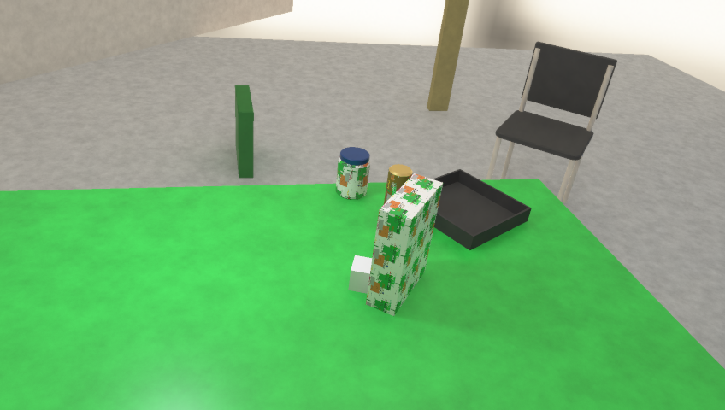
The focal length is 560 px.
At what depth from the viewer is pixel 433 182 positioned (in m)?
1.03

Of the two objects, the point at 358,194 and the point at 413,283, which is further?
the point at 358,194

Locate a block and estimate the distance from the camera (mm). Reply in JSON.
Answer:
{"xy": [360, 274], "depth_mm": 1052}

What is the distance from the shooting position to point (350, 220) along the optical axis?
128.2 cm

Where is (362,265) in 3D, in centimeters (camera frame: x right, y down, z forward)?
(-0.1, 11.5, 106.7)

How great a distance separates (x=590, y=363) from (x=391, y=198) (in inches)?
17.70

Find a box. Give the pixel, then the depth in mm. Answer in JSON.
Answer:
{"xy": [403, 243], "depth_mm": 943}

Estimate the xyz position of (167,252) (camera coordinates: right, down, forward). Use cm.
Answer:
(-38.8, 9.4, 111.5)

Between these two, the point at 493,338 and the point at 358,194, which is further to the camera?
the point at 358,194

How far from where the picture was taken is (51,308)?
954mm

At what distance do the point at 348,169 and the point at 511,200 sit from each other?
0.41 meters

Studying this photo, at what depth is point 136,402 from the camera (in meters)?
0.81

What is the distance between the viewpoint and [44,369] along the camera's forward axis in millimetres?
847

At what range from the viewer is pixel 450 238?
126.2cm

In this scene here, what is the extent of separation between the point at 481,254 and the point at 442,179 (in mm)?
283

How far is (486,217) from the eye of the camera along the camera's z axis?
1351mm

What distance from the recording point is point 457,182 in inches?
58.58

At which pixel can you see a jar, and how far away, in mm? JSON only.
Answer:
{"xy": [352, 172], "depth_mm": 1315}

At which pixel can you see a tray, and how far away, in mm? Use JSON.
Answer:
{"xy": [475, 210], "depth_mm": 1373}

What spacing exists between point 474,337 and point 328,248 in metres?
0.36

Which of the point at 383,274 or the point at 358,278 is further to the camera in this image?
the point at 358,278
